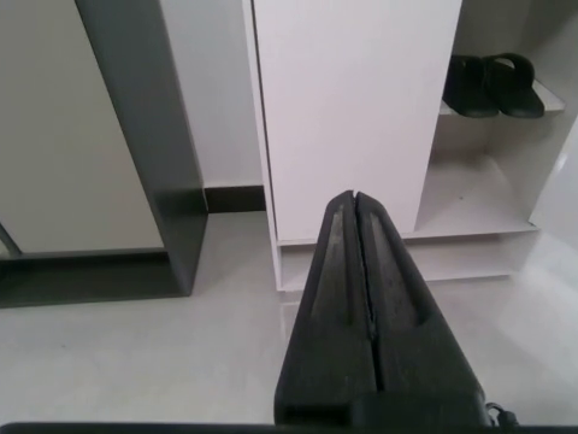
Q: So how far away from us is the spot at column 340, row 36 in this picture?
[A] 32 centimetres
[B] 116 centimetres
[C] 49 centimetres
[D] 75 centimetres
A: [C]
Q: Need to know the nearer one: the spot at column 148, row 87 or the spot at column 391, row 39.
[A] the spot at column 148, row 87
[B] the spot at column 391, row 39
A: [B]
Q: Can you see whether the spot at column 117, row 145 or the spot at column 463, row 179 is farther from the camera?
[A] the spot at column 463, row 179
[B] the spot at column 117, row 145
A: [A]
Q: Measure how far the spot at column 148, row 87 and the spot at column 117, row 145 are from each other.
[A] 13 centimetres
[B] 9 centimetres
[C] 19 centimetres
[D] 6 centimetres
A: [A]
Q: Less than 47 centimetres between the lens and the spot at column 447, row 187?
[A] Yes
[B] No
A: [B]
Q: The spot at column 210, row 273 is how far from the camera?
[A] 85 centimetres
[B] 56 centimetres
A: [A]
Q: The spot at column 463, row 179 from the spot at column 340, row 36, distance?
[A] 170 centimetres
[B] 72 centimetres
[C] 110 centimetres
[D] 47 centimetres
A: [D]
